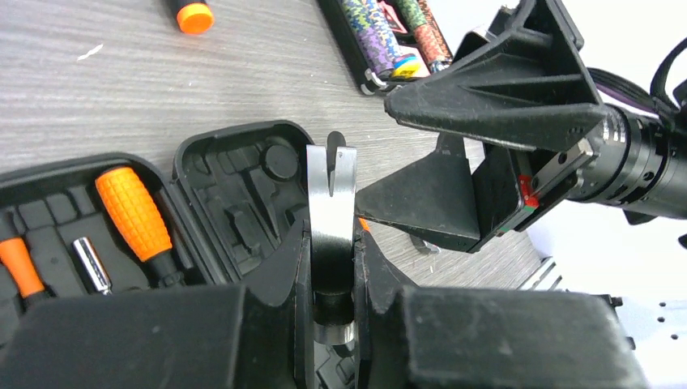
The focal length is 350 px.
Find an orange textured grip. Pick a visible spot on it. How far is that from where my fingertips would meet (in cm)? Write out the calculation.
Where the fingertips would meet: pixel (335, 238), depth: about 14.9 cm
Orange textured grip: pixel (127, 200), depth: about 22.3 cm
Ahead = object depth - fingertip depth = 22.3 - 14.9 = 7.4 cm
Right of the fingertips: about -13.5 cm
Down from the fingertips: about -1.5 cm
Distance = sqrt(ahead^2 + right^2 + down^2) = sqrt(7.4^2 + (-13.5)^2 + (-1.5)^2) = 15.5 cm
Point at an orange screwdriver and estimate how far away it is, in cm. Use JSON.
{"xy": [15, 258], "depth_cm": 18.6}
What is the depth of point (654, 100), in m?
0.197
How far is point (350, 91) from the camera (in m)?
0.485
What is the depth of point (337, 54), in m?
0.498
